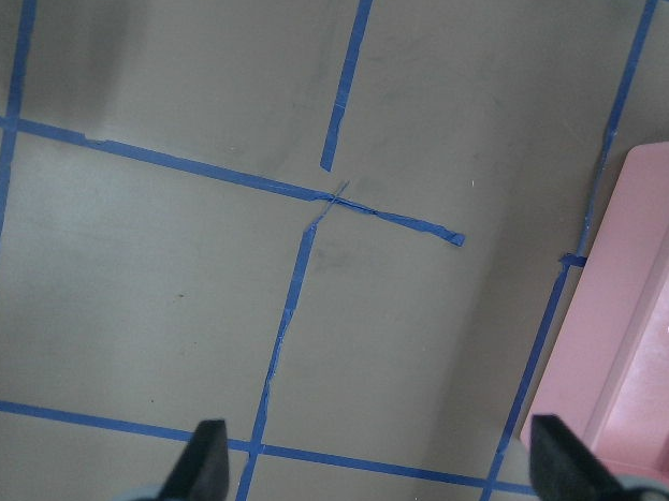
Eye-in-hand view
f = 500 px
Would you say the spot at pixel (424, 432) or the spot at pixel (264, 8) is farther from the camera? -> That's the spot at pixel (424, 432).
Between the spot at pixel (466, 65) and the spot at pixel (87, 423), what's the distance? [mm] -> 444 mm
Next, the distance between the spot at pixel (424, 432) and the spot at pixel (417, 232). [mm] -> About 192 mm apart.
